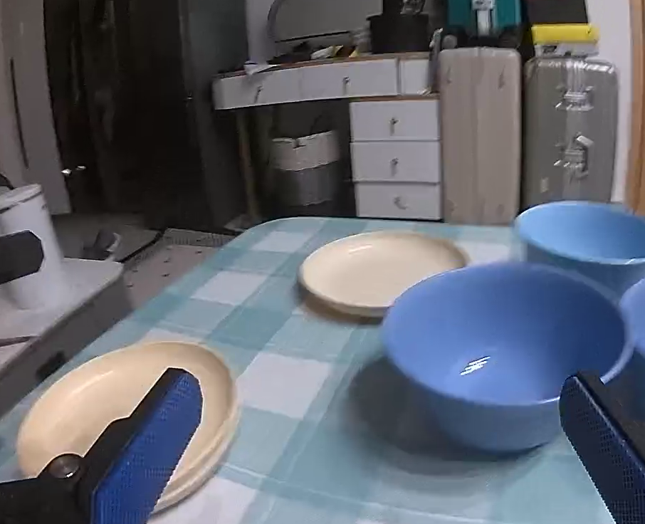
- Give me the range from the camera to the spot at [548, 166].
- About 1357 mm.
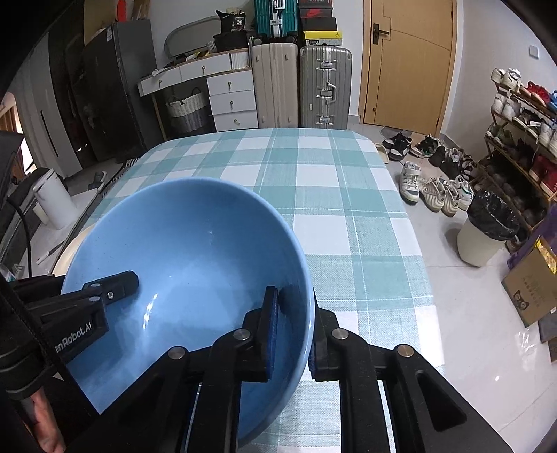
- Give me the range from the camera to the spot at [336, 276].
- About 250 mm.
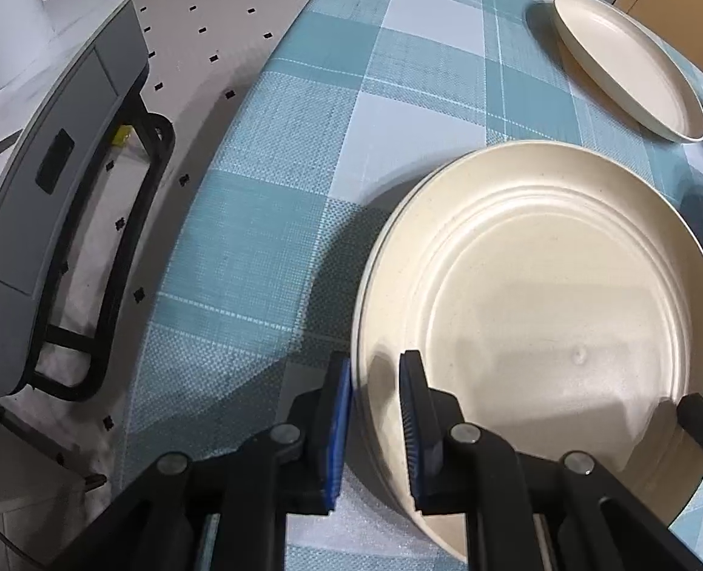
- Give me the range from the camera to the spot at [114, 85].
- About 379 mm.
